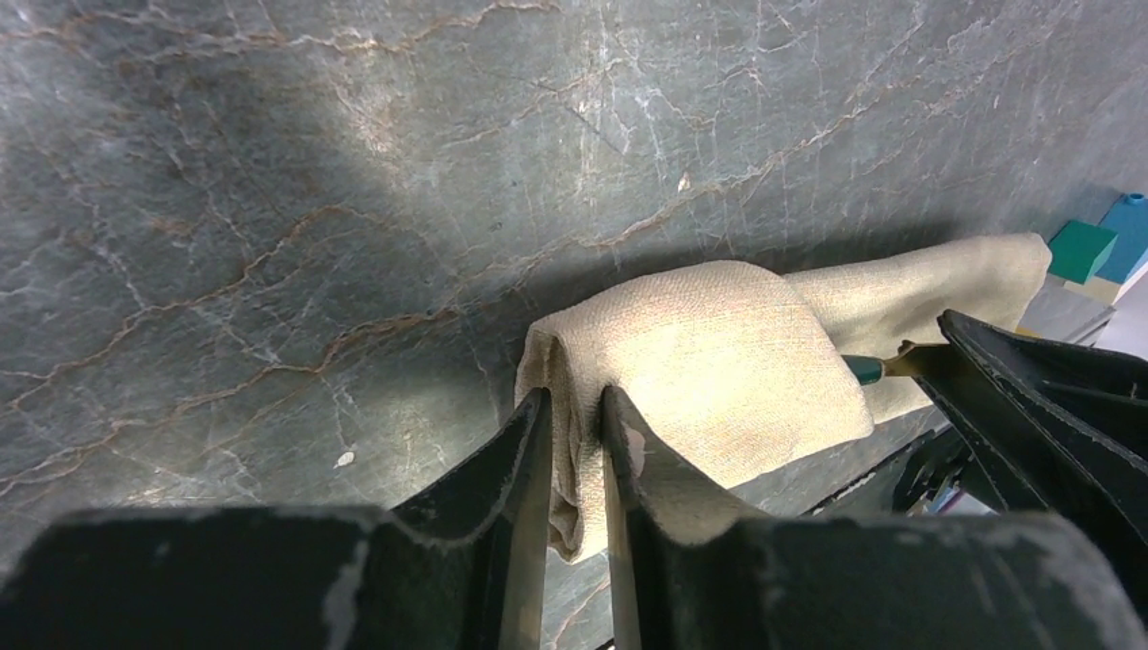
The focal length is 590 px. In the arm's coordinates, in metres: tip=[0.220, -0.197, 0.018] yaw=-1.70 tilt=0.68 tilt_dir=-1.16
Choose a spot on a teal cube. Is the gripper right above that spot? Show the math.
Teal cube: at (1082, 244)
Spot straight below the gripper: (549, 376)
Gap right in the image ≈ 0.375 m
Gap up in the image ≈ -0.051 m, after correcting for the viewing angle (in raw pixels, the point is above the landing spot)
Image right, in the arm's axes = (cos(yaw), sin(yaw)) = (cos(-1.70), sin(-1.70)) = (-0.129, -0.992)
Image up, in the arm's axes = (-sin(yaw), cos(yaw)) = (0.992, -0.129)
Move = gap right · image right + gap up · image up = 0.375 · (-0.129, -0.992) + (-0.051) · (0.992, -0.129) = (-0.099, -0.365) m
New position = tip + move = (0.220, -0.197) + (-0.099, -0.365) = (0.121, -0.562) m
Distance to move = √((-0.099)² + (-0.365)²) = 0.378 m
Lined up (within 0.02 m)? 0.378 ≥ 0.02, so no
